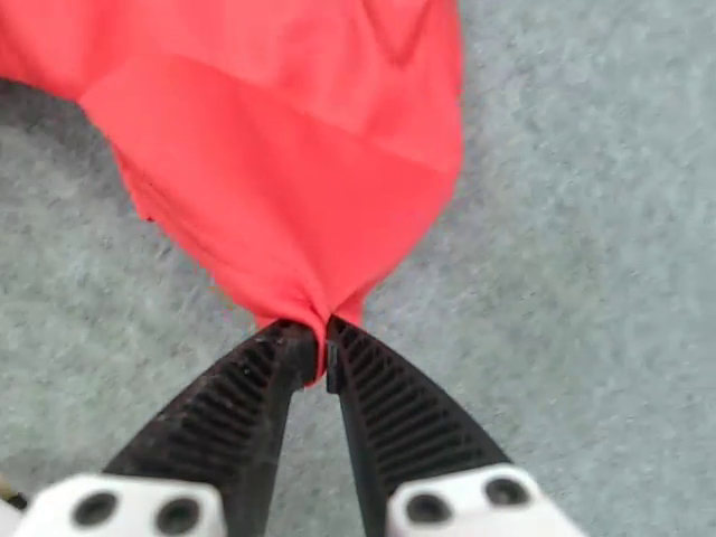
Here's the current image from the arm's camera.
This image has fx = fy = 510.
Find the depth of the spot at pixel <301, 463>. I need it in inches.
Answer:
12.3 inches
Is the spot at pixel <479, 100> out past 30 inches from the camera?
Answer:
no
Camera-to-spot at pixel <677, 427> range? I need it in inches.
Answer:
15.6 inches
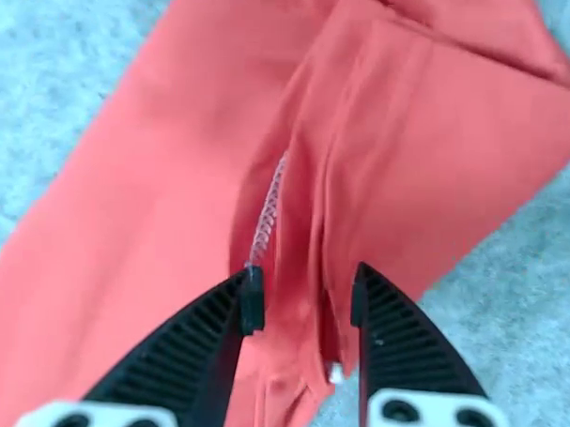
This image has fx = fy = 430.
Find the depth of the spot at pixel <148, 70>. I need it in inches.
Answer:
5.6 inches
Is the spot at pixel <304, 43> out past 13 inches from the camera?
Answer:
no
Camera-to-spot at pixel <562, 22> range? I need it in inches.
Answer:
5.5 inches
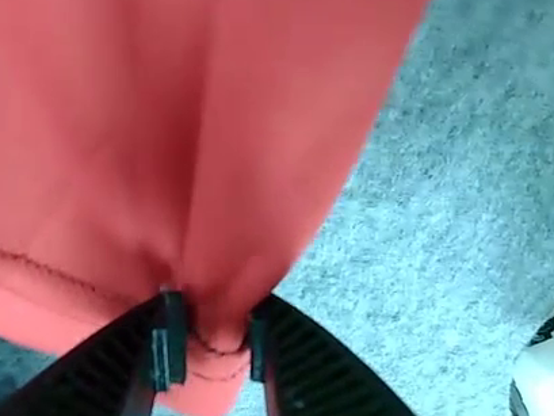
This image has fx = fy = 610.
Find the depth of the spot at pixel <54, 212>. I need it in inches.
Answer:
5.2 inches
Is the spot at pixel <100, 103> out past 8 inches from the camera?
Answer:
no
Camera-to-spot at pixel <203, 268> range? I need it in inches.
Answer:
5.6 inches
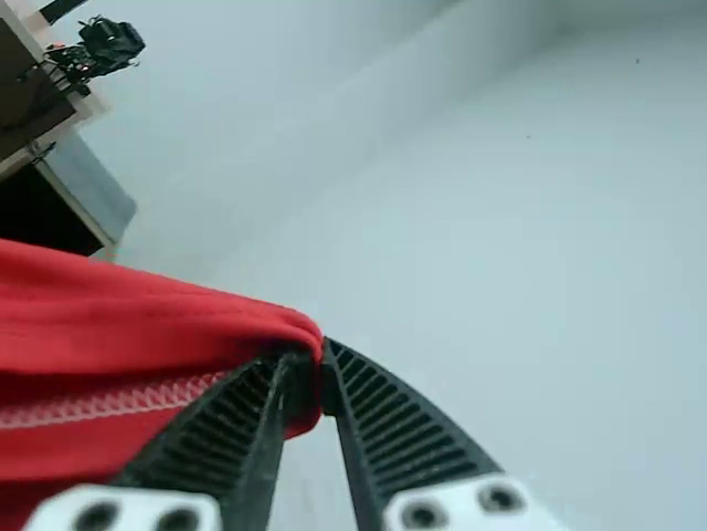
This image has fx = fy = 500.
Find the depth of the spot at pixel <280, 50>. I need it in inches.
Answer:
46.7 inches
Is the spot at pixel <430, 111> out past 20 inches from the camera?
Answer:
yes
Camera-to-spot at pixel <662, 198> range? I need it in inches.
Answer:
24.3 inches
